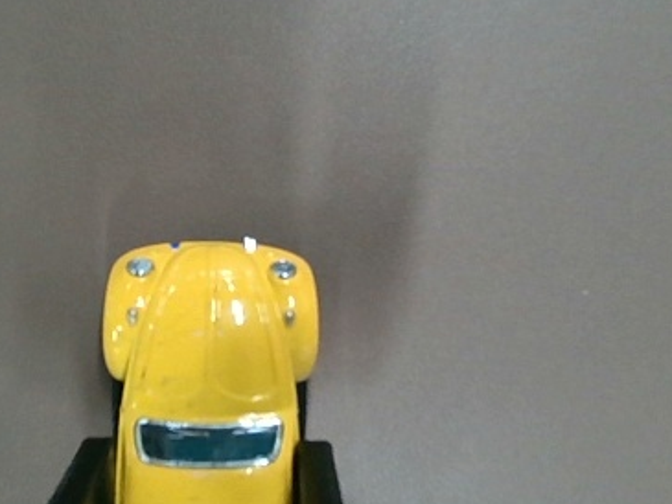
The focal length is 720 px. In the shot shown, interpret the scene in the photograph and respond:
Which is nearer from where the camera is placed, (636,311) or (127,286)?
(127,286)

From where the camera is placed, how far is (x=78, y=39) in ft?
0.509

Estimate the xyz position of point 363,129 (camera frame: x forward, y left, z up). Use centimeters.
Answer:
(16.5, -0.6, 2.8)

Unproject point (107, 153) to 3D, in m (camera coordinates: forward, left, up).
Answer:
(0.159, 0.053, 0.023)

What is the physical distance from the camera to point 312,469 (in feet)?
0.471

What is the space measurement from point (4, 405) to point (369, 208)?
98 millimetres

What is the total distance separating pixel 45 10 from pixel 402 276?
103 mm

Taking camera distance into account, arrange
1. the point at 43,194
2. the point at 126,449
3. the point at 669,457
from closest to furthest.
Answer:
the point at 126,449, the point at 43,194, the point at 669,457

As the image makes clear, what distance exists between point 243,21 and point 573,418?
122 millimetres

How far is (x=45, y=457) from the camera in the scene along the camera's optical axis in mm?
166

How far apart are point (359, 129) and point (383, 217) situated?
0.021 meters

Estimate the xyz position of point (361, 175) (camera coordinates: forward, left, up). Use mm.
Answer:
(166, -6, 18)

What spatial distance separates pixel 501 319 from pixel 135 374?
0.283ft

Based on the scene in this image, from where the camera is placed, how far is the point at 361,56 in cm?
16.2

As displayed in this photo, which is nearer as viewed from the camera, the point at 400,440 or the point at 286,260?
the point at 286,260

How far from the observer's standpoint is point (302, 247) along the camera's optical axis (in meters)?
0.167

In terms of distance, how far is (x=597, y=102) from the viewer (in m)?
0.170

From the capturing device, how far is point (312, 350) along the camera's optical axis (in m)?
0.151

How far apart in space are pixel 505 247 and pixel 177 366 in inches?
3.20

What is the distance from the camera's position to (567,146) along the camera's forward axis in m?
0.170

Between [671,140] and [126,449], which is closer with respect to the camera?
[126,449]

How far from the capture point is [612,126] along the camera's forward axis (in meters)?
0.171

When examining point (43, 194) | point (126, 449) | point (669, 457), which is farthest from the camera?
point (669, 457)
